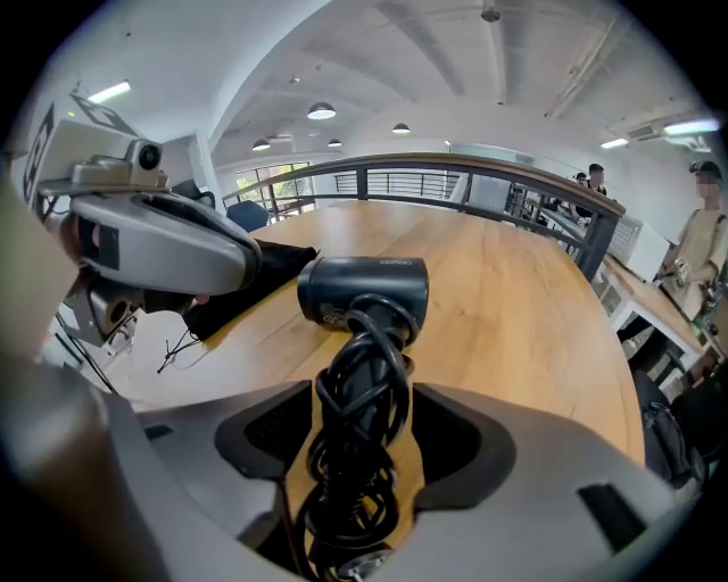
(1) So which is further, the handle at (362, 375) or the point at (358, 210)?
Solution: The point at (358, 210).
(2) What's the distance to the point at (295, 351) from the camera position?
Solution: 16.0 cm.
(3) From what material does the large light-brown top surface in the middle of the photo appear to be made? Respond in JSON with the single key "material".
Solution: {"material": "wood"}
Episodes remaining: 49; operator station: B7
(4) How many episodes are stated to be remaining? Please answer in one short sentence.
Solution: There are 49 episodes remaining.
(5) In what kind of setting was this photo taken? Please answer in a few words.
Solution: An indoor workspace
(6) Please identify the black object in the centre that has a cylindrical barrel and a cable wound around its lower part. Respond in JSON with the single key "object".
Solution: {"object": "hair dryer"}
